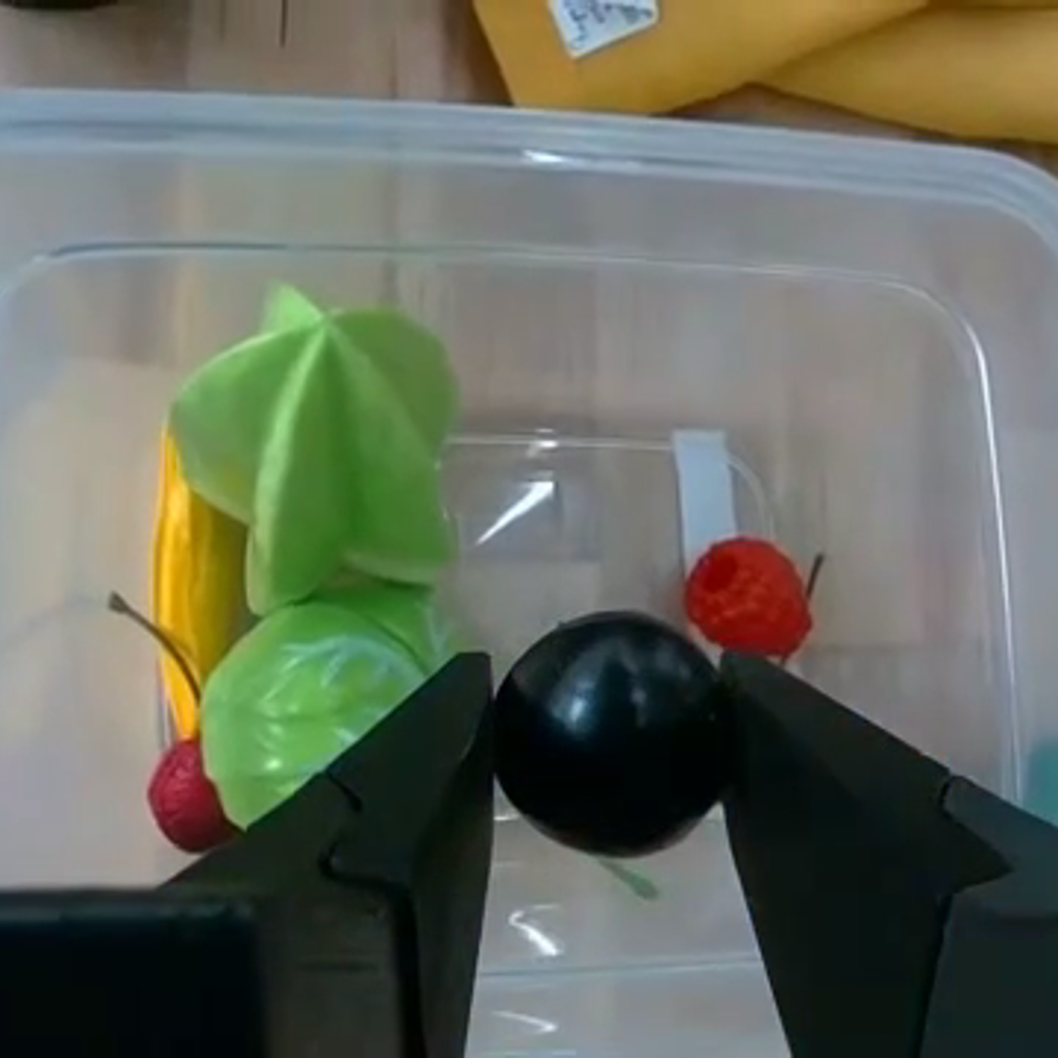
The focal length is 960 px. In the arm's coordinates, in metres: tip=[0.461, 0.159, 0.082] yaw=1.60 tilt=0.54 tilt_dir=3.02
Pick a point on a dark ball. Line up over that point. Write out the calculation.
Dark ball: at (609, 703)
Going straight down, the gripper lands at: (623, 705)
Error right in the picture ≈ -0.004 m
Error up in the picture ≈ 0.000 m
Picture right, in the arm's axes = (cos(yaw), sin(yaw)) = (cos(1.60), sin(1.60)) = (-0.029, 1.000)
Picture up, in the arm's axes = (-sin(yaw), cos(yaw)) = (-1.000, -0.029)
Move = error right × picture right + error up × picture up = -0.004 × (-0.029, 1.000) + 0.000 × (-1.000, -0.029) = (0.000, -0.004) m
Goal = tip + move = (0.461, 0.159) + (0.000, -0.004) = (0.461, 0.155) m
Length of the move = √(0.000² + (-0.004)²) = 0.004 m
Lined up to begin with (within 0.02 m)? 0.004 < 0.02, so yes
